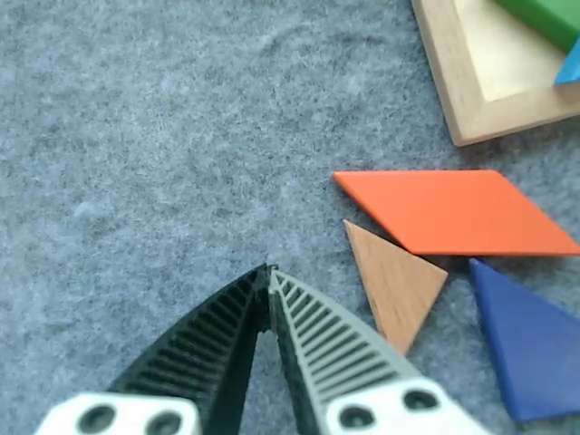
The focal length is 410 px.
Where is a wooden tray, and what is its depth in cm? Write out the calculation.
Pixel: (494, 67)
Endpoints: (433, 75), (548, 42)
Size in the image = √((548 − 433)² + (75 − 42)²) = 120 px
Physical size ≈ 3.6 cm
Depth = focal length × physical size ÷ size in the image = 410 × 3.6 ÷ 120 = 12.3 cm
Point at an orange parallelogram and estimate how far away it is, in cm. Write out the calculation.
Pixel: (438, 212)
Endpoints: (456, 170), (456, 254)
Size in the image = 254 − 170 = 84 px
Physical size ≈ 2.4 cm
Depth = focal length × physical size ÷ size in the image = 410 × 2.4 ÷ 84 = 11.7 cm
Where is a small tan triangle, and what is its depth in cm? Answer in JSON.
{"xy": [403, 285], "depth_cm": 12.0}
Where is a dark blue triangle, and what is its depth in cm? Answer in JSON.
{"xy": [532, 335], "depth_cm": 11.5}
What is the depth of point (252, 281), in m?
0.123
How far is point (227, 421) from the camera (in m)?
0.088
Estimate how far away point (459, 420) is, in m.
0.069
